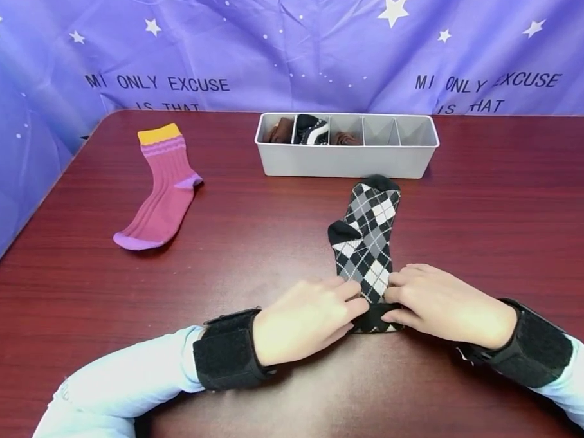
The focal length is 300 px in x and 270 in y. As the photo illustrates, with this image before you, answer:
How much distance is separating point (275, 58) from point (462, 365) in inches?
22.84

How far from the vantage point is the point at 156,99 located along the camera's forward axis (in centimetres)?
63.3

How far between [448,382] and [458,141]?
1.513 feet

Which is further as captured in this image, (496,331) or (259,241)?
(259,241)

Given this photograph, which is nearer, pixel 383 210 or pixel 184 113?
pixel 383 210

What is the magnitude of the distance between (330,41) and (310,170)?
0.759 feet

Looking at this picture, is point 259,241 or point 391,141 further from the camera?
point 391,141

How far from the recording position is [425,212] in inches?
17.79

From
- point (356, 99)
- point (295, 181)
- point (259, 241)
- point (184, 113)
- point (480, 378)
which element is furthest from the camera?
point (184, 113)

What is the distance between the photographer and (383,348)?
0.341 m

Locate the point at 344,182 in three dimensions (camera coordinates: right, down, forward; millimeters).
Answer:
(88, -68, 495)

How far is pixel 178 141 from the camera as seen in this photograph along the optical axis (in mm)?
578

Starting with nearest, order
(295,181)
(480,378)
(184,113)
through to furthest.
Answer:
(480,378) → (295,181) → (184,113)

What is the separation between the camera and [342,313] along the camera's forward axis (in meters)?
0.272

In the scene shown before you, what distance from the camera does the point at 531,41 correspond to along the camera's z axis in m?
0.459

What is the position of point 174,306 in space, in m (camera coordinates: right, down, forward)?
(-0.147, 0.123, 0.395)

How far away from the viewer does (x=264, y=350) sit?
0.840 ft

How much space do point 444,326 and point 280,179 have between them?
0.348m

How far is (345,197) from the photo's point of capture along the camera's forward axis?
476 mm

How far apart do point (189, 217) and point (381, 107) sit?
43.2 centimetres

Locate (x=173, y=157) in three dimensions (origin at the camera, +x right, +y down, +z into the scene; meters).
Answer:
(-0.207, -0.121, 0.554)

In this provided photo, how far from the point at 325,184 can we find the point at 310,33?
26.2 cm

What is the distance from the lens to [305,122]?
1.644ft
